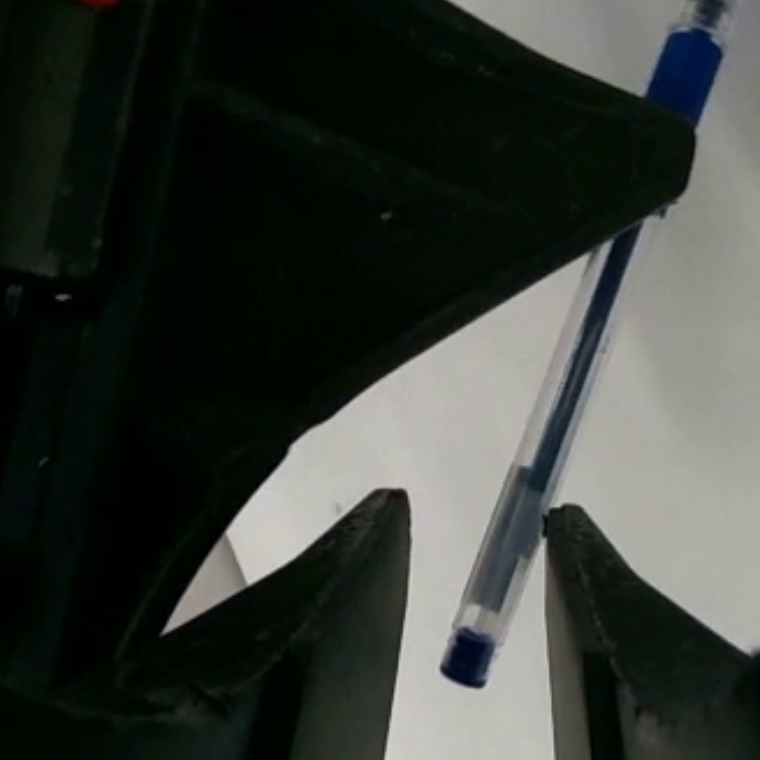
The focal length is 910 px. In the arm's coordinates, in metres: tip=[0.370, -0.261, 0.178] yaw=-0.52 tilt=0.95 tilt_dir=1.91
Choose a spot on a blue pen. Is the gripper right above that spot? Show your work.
Blue pen: pixel (687, 63)
Spot straight below the gripper: (506, 507)
Offset right in the image ≈ 0.004 m
Offset up in the image ≈ 0.071 m
Image right, in the arm's axes = (cos(yaw), sin(yaw)) = (cos(-0.52), sin(-0.52)) = (0.868, -0.497)
Image up, in the arm's axes = (-sin(yaw), cos(yaw)) = (0.497, 0.868)
Move = offset right × image right + offset up × image up = 0.004 × (0.868, -0.497) + 0.071 × (0.497, 0.868) = (0.039, 0.060) m
New position = tip + move = (0.370, -0.261) + (0.039, 0.060) = (0.409, -0.201) m
Distance to move = √(0.039² + 0.060²) = 0.072 m
Lined up (within 0.02 m)? 0.072 ≥ 0.02, so no
